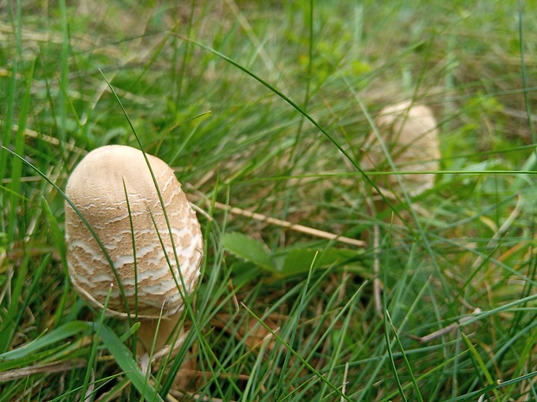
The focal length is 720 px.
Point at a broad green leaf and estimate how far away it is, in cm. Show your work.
Location: (307, 257)
Edge pixels: (278, 263), (358, 253)
Apparent size = √((358 − 278)² + (263 − 253)²) = 81 px
True size ≈ 3.3 cm
Distance = focal length × true size / apparent size = 720 × 3.3 / 81 = 29.3 cm
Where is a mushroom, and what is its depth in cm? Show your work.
Location: (405, 156)
Edge pixels: (378, 313), (412, 104)
Apparent size = √((412 − 378)² + (313 − 104)²) = 212 px
True size ≈ 10.6 cm
Distance = focal length × true size / apparent size = 720 × 10.6 / 212 = 36.0 cm
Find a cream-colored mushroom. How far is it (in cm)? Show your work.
Location: (153, 247)
Edge pixels: (106, 147), (162, 346)
Apparent size = √((162 − 106)² + (346 − 147)²) = 207 px
True size ≈ 6.9 cm
Distance = focal length × true size / apparent size = 720 × 6.9 / 207 = 24.0 cm
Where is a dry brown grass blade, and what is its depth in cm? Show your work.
Location: (284, 224)
Edge pixels: (189, 196), (365, 245)
Apparent size = √((365 − 189)² + (245 − 196)²) = 183 px
True size ≈ 8.3 cm
Distance = focal length × true size / apparent size = 720 × 8.3 / 183 = 32.7 cm
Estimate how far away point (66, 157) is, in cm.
31.6
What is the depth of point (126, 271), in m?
0.241
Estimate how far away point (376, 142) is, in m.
0.363
